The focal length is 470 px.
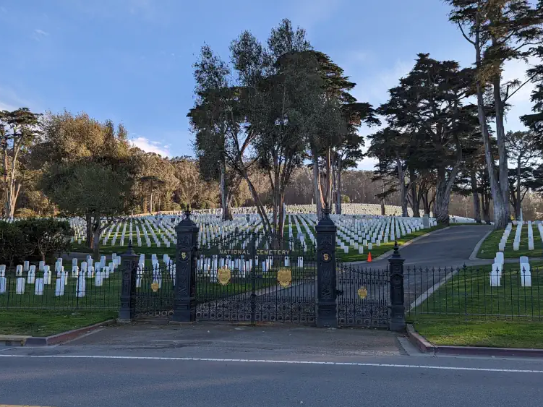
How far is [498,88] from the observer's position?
1589 inches

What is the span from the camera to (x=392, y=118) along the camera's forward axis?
55.2 metres

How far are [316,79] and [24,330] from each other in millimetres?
19052

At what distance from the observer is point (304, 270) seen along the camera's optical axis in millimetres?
13081

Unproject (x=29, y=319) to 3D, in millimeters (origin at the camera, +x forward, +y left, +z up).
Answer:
(12615, 6592, -3147)

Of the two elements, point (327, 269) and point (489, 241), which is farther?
point (489, 241)

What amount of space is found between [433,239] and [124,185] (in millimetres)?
23175

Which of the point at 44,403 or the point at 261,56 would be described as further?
the point at 261,56

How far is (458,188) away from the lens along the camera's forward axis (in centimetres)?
6784

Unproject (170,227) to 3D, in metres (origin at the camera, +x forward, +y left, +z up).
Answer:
(43.43, 9.32, -2.21)

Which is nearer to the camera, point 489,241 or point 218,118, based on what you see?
point 218,118

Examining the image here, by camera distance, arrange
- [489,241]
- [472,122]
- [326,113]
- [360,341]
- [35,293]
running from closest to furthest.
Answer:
[360,341] < [35,293] < [326,113] < [489,241] < [472,122]

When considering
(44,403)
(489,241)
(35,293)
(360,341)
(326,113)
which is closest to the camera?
(44,403)

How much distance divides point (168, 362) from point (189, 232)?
17.0 ft

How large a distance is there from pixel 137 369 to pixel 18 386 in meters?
1.74

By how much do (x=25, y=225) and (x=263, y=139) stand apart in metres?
14.1

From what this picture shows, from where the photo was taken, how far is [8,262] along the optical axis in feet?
81.6

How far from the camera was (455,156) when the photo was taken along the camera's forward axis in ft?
176

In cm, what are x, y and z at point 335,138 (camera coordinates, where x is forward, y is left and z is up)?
(2786, -372, 382)

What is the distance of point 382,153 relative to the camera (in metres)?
58.2

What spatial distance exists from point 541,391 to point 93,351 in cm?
754

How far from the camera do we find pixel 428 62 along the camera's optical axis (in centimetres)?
5182

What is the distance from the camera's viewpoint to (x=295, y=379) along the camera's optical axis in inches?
268
